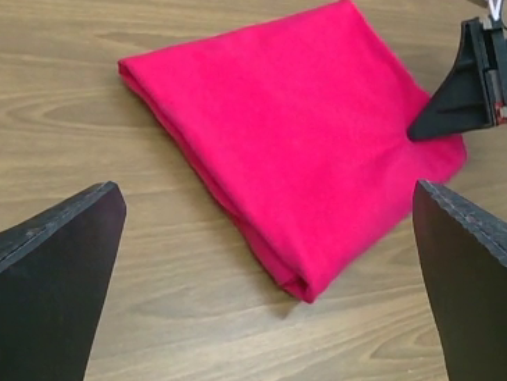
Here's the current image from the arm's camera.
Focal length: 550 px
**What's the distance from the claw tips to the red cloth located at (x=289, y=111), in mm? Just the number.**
313

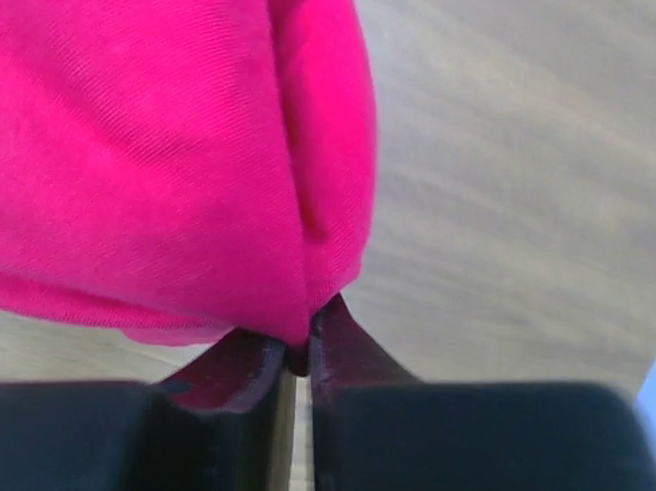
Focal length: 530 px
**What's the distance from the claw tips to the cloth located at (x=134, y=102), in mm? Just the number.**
69

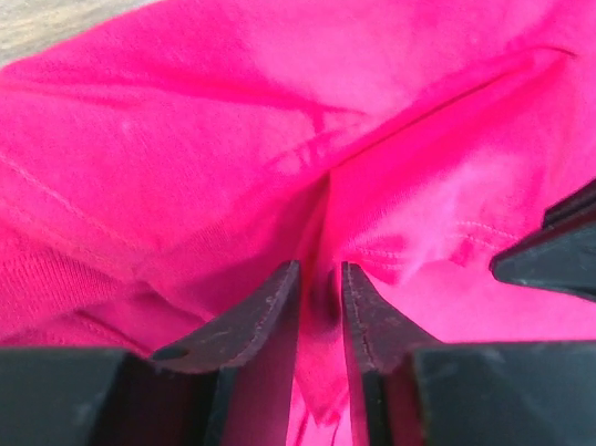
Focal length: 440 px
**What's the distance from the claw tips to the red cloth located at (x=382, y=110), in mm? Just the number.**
63

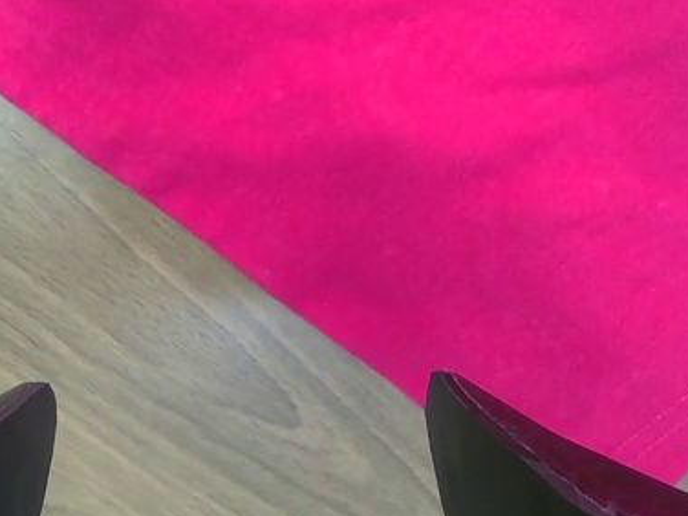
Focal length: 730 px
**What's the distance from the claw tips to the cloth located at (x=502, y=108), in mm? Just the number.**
101

